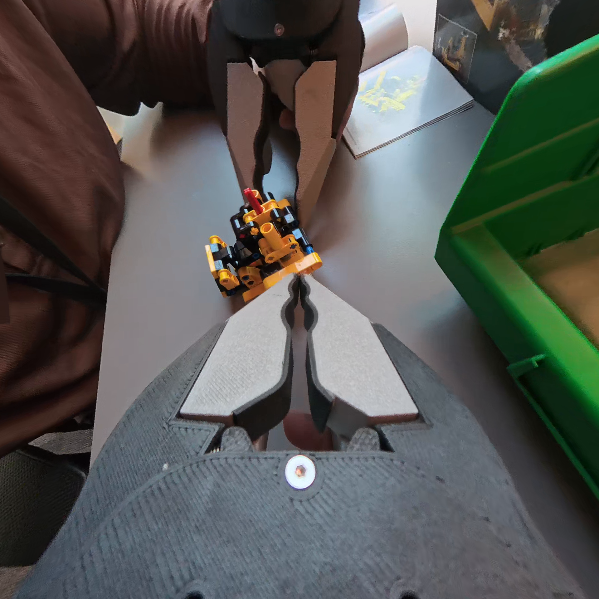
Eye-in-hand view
Checking the point at x=530, y=202 against the point at x=568, y=125, the farther from the camera turns out to be the point at x=530, y=202.
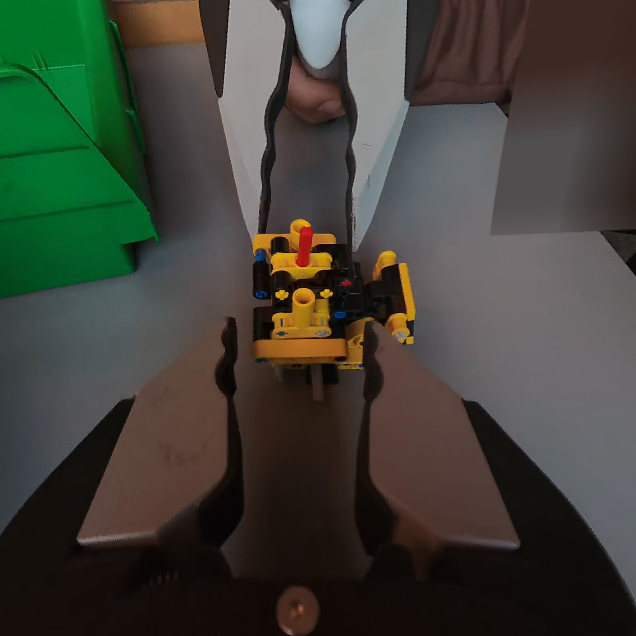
Checking the point at x=532, y=562 against the point at x=264, y=444, the farther from the camera turns out to be the point at x=264, y=444.
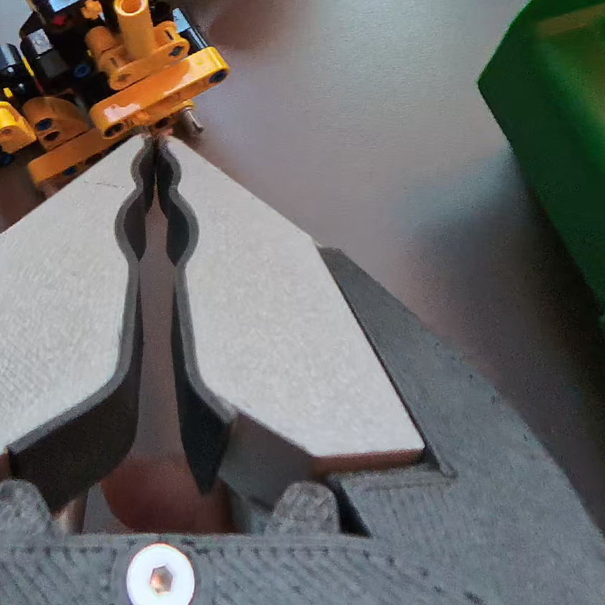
Checking the point at x=358, y=132 against the point at x=270, y=507, the farther from the camera turns out to be the point at x=358, y=132.
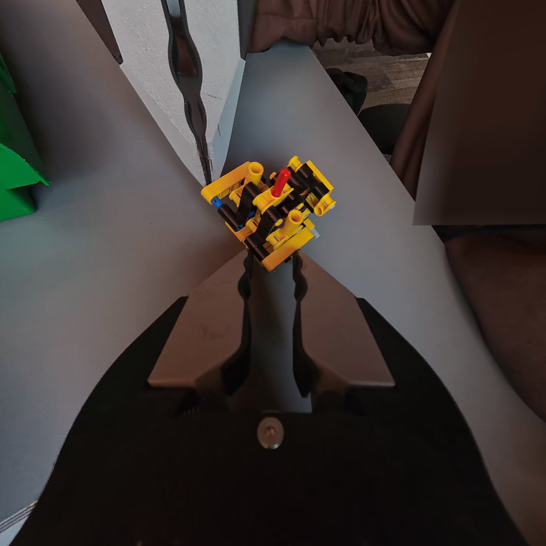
Checking the point at x=253, y=329 against the point at x=489, y=238, the farther from the camera turns out to be the point at x=489, y=238.
